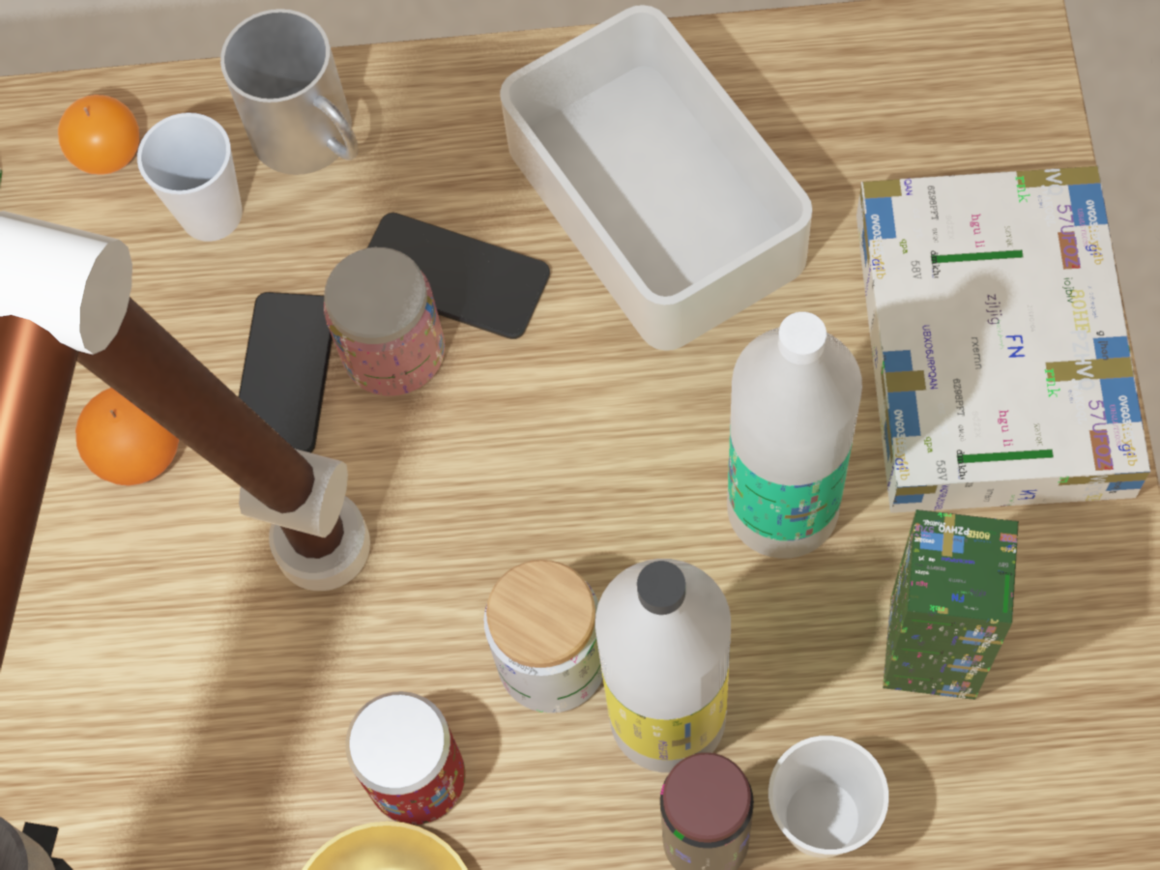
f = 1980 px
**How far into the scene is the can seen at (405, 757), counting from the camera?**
138 centimetres

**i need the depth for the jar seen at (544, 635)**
139 centimetres

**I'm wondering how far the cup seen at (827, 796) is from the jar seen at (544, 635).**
25 centimetres

